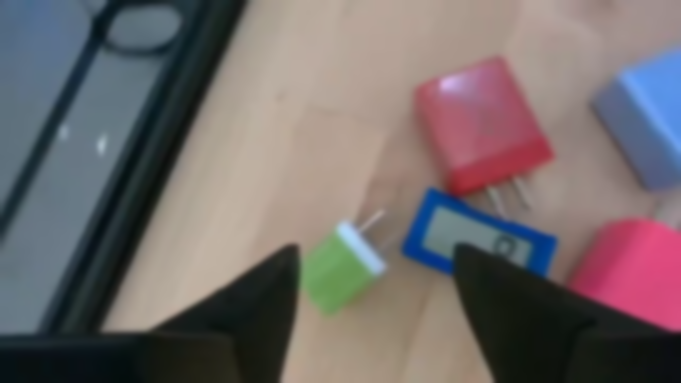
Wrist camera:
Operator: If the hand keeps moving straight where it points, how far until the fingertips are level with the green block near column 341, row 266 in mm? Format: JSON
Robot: {"value_mm": 30}
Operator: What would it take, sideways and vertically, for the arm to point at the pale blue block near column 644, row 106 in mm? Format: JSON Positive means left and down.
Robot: {"left_mm": -120, "down_mm": -41}
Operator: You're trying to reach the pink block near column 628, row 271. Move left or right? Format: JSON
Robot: {"value": "right"}
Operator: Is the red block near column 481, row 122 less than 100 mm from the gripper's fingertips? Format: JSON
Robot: {"value": true}
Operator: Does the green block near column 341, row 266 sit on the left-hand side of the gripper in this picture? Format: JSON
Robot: {"value": true}
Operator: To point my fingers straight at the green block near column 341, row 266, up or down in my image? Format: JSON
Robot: {"value": "down"}
